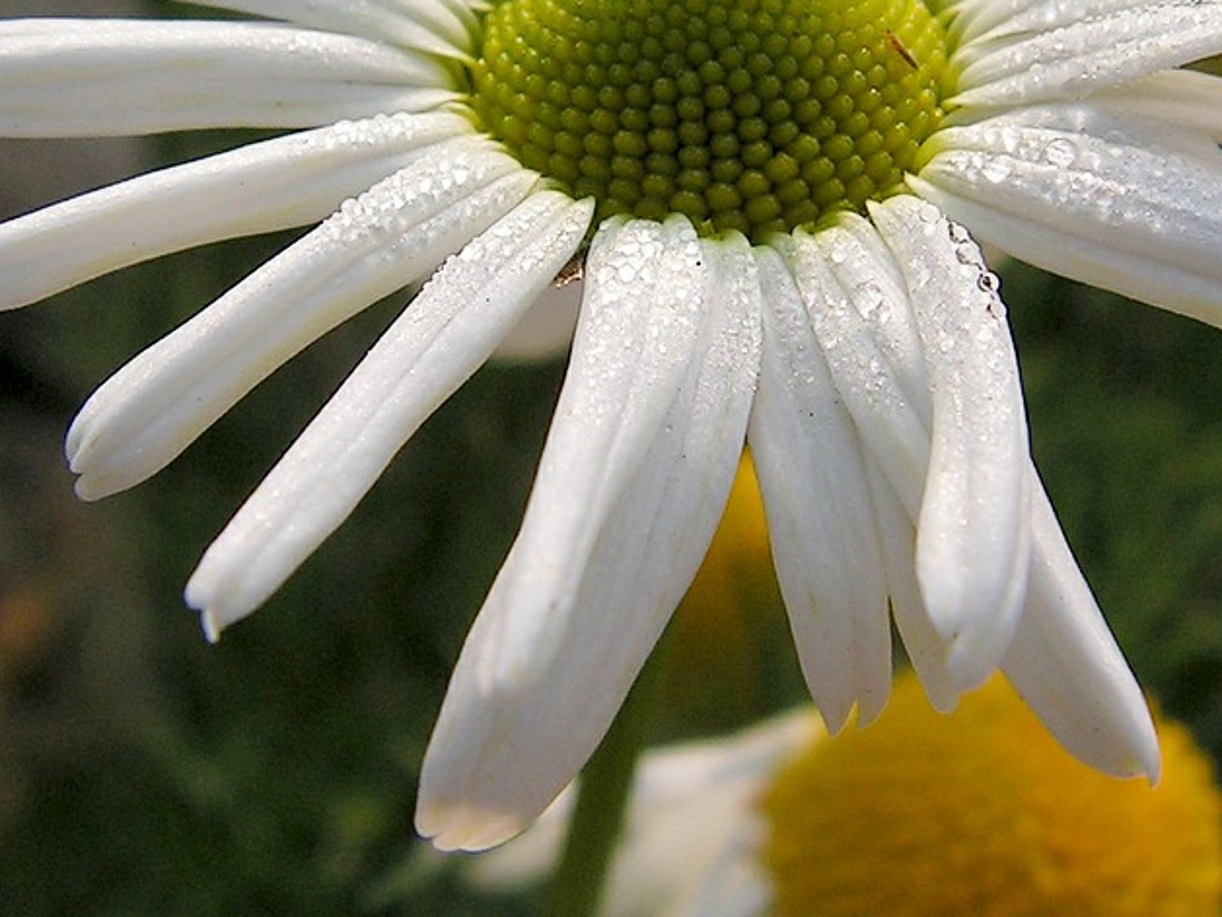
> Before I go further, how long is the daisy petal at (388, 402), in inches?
0.5 in.
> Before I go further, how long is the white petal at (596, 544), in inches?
0.5 in.
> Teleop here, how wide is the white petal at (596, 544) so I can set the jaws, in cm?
0.4 cm.
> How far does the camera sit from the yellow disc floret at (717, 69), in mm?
75 mm.
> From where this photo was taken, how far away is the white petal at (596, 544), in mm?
65 mm.
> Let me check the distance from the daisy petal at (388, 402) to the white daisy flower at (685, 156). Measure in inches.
0.5 in.
